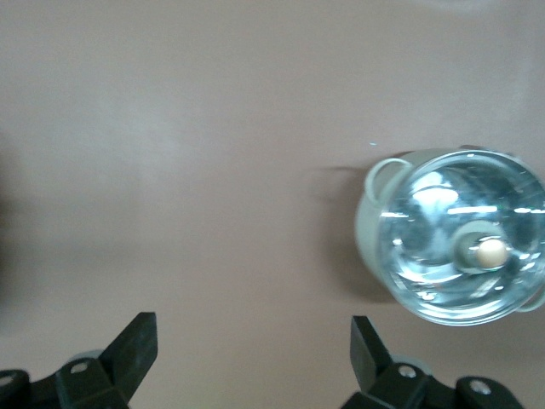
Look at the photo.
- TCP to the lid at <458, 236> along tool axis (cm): 24.9
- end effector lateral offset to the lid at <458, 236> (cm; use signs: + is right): +24.0
